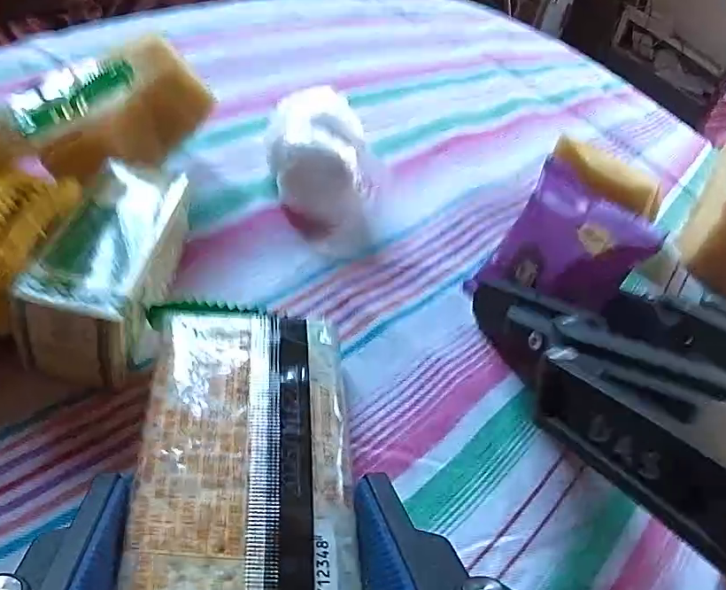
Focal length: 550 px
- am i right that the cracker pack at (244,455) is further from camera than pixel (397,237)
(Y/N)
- N
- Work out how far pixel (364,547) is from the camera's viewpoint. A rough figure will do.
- 0.10m
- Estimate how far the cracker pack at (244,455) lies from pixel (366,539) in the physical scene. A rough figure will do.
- 0.03m
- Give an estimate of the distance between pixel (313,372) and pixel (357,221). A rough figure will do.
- 0.10m
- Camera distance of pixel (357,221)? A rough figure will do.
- 0.22m
